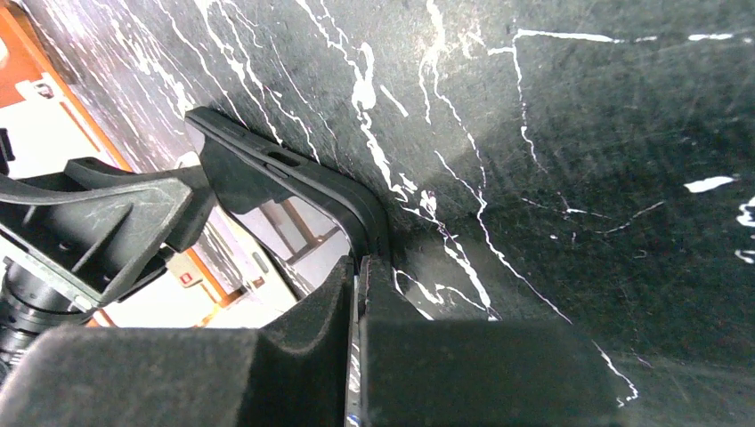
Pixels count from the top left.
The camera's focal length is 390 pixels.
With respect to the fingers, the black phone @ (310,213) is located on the left.
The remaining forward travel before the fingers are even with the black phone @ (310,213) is 2.1 cm.
